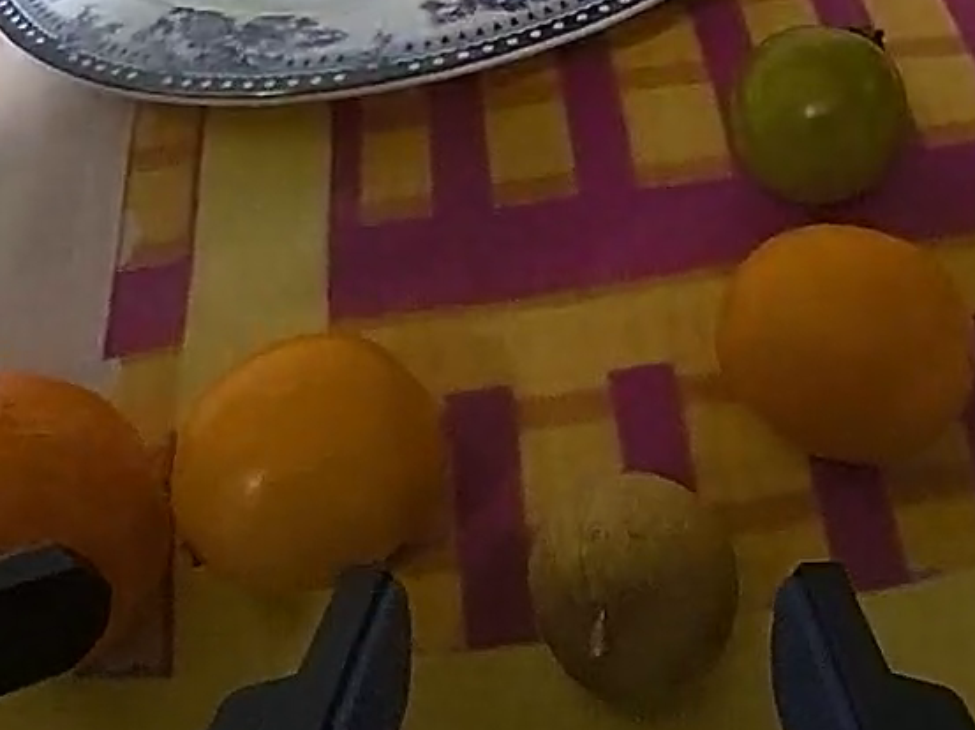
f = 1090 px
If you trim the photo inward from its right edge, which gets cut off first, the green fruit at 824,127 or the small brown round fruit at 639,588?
the green fruit

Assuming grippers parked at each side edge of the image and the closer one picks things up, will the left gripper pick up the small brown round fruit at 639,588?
no

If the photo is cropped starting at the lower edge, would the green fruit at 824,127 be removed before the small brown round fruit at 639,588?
no

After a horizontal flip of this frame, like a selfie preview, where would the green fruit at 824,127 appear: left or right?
left

